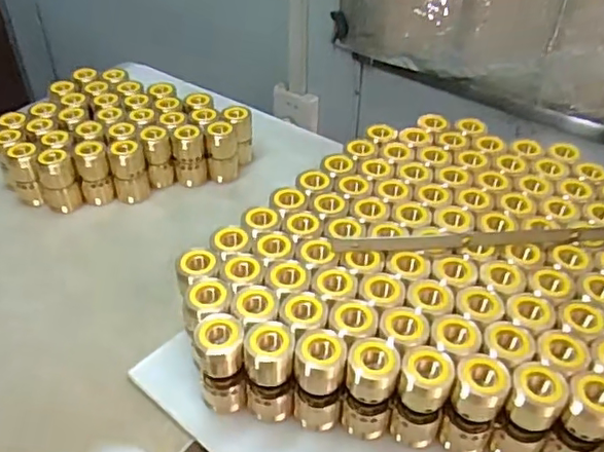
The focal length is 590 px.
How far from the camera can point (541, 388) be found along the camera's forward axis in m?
0.451

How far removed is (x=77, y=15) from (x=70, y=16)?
0.019 metres

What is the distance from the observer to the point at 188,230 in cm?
72.1

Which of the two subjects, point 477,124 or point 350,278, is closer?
point 350,278

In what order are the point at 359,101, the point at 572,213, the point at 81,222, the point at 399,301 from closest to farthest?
the point at 399,301
the point at 572,213
the point at 81,222
the point at 359,101

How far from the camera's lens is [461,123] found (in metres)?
0.733

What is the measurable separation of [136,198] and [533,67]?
54.3 cm

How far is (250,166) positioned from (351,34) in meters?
0.290

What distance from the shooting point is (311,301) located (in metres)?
0.501

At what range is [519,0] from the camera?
753mm

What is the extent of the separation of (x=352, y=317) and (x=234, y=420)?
0.143 metres

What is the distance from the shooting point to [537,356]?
473 millimetres

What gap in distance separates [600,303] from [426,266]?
15.1 centimetres

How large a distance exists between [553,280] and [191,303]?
0.320 metres

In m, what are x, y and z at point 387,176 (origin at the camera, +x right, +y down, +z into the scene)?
(0.094, -0.055, 0.652)

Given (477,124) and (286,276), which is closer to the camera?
(286,276)

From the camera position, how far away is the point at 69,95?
82.4 centimetres

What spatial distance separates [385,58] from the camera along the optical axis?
90.3cm

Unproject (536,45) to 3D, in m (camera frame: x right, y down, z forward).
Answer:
(0.301, -0.232, 0.763)

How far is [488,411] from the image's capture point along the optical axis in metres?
0.458

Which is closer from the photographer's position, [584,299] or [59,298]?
[584,299]

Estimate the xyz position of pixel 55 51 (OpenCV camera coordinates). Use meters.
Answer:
(-0.613, -0.433, 1.473)

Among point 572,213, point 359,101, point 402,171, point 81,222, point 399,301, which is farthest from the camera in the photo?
point 359,101
